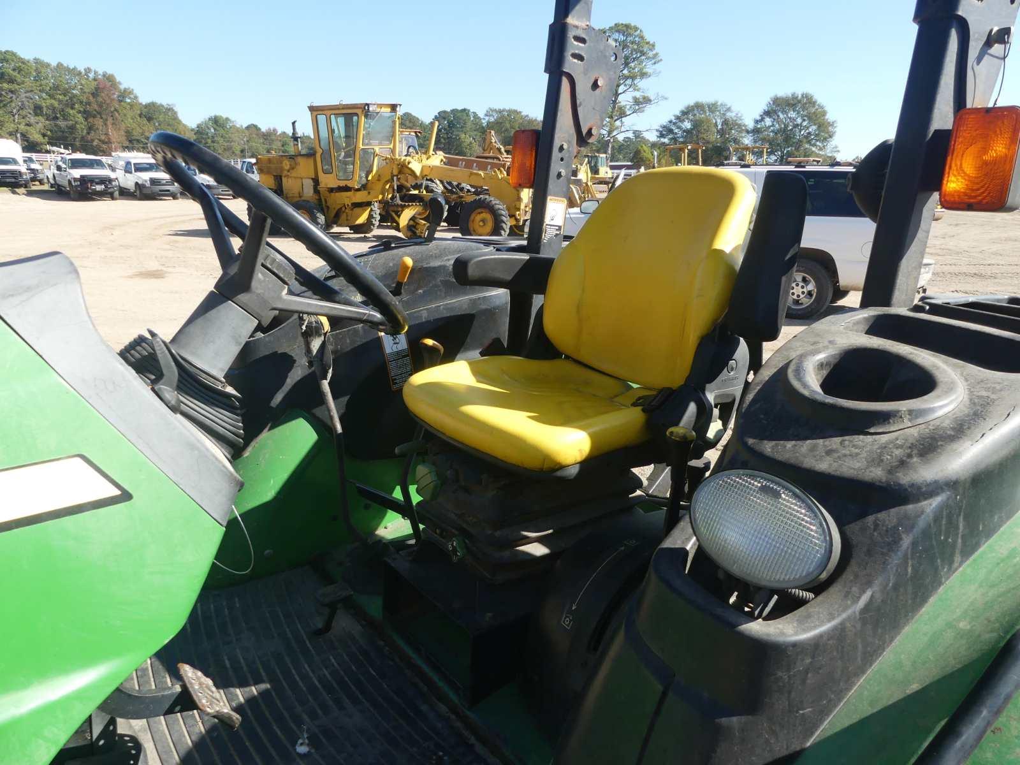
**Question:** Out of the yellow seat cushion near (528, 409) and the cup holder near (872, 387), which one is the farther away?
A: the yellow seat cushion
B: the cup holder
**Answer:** A

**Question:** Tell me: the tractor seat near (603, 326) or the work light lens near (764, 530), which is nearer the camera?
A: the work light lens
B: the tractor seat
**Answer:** A

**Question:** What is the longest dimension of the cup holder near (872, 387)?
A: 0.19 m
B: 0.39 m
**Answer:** A

